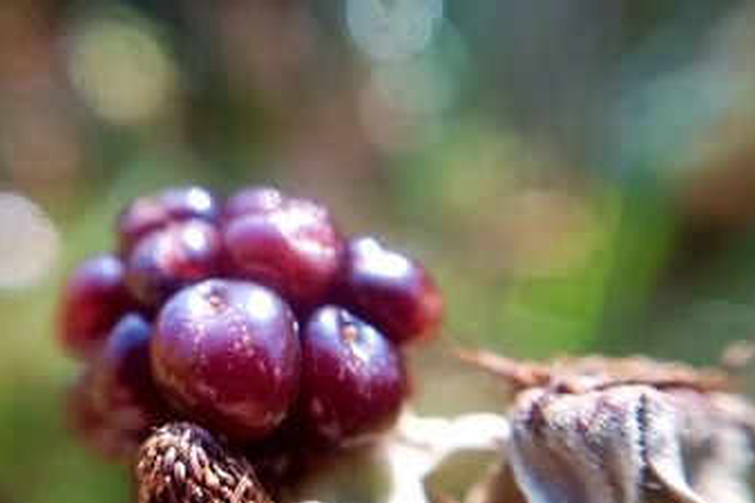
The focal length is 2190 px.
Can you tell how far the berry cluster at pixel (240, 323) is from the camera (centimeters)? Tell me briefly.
From the lens, the berry cluster at pixel (240, 323) is about 6.9 cm away.
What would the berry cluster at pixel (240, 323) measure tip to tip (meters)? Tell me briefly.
Measured end to end, the berry cluster at pixel (240, 323) is approximately 0.013 m.
